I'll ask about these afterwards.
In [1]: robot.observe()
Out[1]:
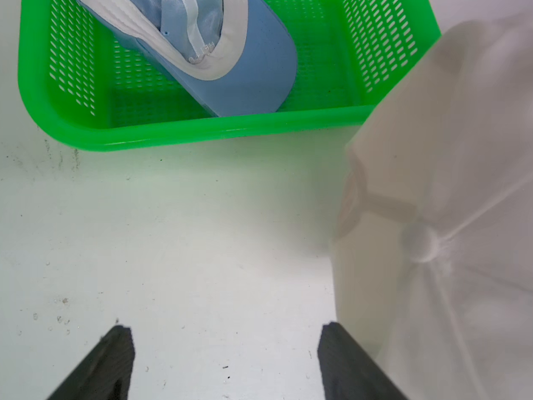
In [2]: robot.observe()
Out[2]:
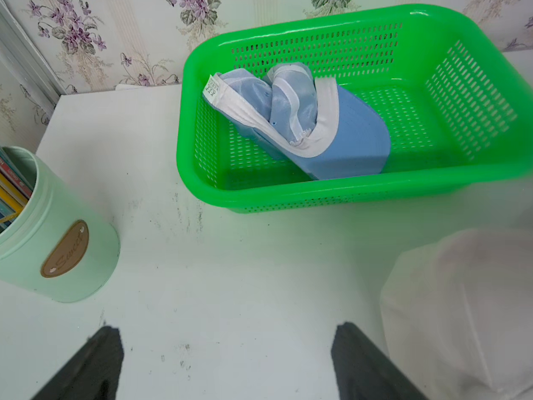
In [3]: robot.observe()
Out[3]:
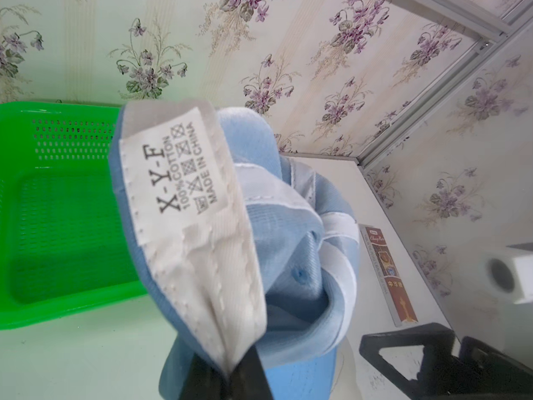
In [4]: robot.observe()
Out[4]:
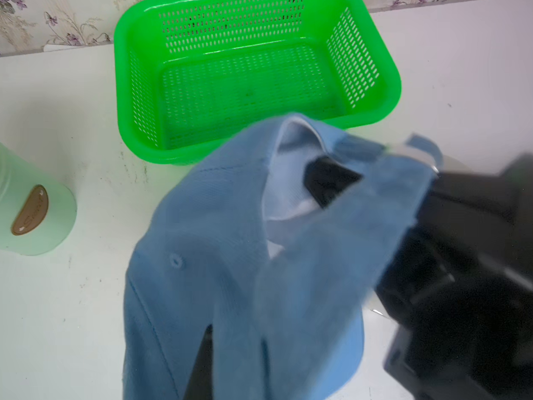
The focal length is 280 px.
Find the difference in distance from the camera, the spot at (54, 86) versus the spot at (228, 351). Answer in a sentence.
The spot at (54, 86) is farther by 0.367 meters.

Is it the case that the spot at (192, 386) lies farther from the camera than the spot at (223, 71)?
no

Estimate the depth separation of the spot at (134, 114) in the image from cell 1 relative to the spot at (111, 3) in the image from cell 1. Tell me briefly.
Just about 0.066 meters.

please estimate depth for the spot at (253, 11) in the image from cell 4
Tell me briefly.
Estimated at 0.455 meters.

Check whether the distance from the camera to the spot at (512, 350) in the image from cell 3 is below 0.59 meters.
yes

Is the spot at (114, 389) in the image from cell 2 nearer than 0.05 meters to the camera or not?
no

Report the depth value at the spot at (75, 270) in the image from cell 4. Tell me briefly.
Around 0.371 meters.

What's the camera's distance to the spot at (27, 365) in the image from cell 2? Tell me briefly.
Somewhere near 0.298 meters.

